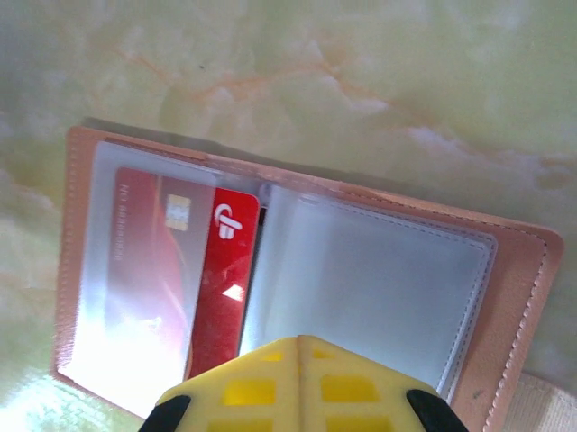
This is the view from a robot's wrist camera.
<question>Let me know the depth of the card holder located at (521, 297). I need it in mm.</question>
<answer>Roughly 95mm.</answer>
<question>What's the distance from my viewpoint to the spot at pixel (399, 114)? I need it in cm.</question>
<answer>Close to 10.0cm.</answer>
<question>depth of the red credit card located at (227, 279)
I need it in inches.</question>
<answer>Depth: 4.5in.</answer>
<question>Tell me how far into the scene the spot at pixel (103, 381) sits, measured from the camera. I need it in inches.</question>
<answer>Approximately 5.5in.</answer>
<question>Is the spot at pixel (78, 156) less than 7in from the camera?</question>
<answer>Yep</answer>
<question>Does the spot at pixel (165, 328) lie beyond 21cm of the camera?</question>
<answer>Nope</answer>
